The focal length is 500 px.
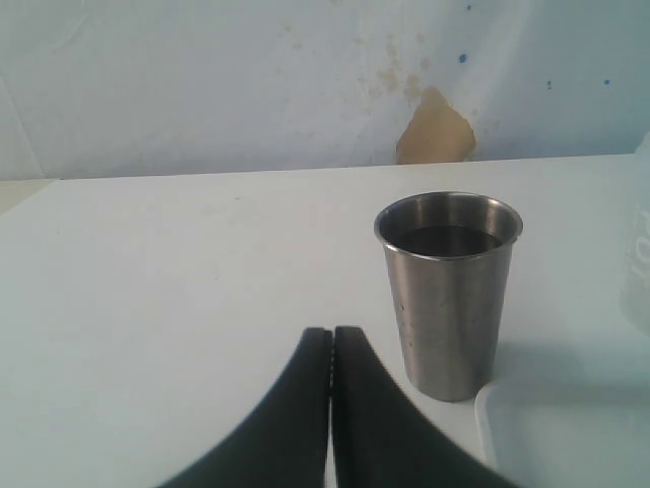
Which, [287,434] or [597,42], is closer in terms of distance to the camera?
[287,434]

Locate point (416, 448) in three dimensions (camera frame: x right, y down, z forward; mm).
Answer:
(13, 31, 69)

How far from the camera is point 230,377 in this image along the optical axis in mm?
390

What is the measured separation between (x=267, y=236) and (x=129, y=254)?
16.1 cm

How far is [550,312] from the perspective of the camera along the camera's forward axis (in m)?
0.41

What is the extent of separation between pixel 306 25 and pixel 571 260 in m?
0.46

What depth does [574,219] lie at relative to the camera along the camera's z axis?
0.55 metres

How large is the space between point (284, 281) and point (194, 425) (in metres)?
0.18

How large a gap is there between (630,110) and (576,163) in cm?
10.7

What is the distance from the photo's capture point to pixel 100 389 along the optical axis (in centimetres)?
39.2

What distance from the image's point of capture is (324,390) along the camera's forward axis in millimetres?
88

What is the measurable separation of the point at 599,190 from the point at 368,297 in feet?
1.09

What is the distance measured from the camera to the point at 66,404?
1.254ft

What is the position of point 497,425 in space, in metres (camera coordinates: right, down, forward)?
(0.110, 0.129, 0.320)

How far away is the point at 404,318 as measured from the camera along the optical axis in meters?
0.33

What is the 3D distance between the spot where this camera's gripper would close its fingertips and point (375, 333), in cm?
30.6

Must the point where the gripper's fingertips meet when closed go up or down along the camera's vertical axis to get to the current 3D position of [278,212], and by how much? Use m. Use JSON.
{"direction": "up", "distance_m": 0.043}

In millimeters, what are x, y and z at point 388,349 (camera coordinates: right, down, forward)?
(51, 102, 399)

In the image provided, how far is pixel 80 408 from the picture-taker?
377 mm

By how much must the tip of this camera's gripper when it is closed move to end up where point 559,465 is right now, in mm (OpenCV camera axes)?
(136, 111, 177)

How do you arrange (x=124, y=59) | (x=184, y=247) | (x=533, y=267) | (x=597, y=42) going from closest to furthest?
(x=533, y=267) < (x=184, y=247) < (x=597, y=42) < (x=124, y=59)

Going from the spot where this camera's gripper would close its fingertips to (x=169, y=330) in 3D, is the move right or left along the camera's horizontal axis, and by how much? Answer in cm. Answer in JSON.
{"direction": "left", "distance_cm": 14.0}

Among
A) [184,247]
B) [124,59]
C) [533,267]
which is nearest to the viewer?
[533,267]

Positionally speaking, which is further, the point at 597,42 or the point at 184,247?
the point at 597,42

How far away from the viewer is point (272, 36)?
0.71 m

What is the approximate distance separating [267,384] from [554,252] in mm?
305

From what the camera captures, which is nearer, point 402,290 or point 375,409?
point 375,409
